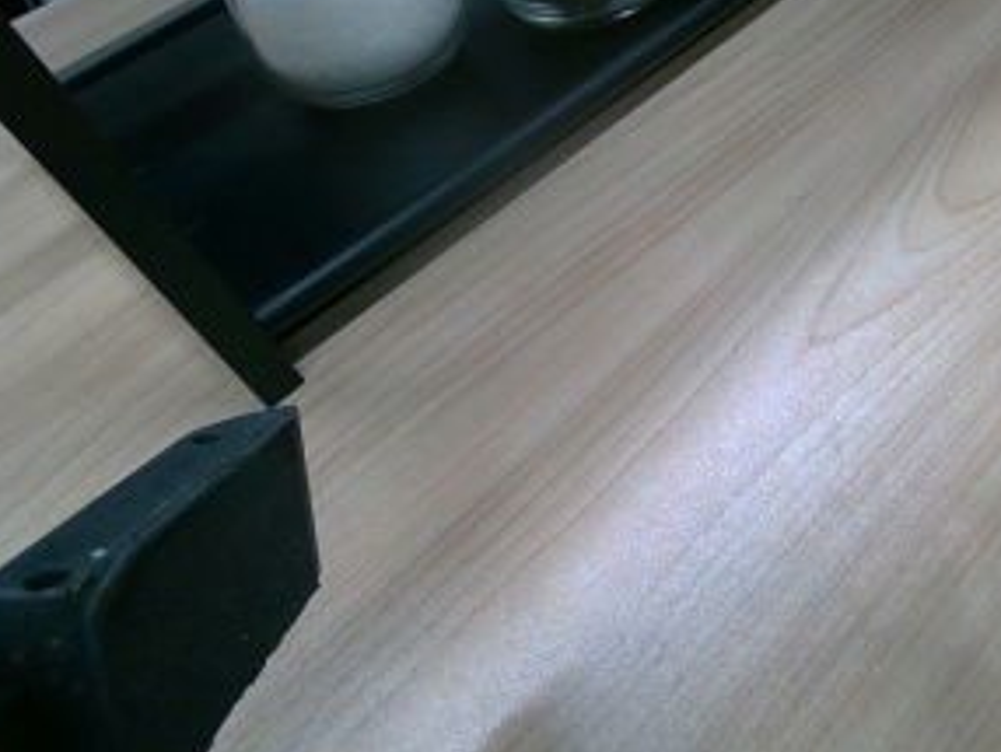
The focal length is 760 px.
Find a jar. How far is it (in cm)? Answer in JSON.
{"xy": [355, 33], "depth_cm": 20.0}
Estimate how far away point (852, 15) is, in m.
0.216
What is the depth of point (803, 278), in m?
0.157
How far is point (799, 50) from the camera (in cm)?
21.1
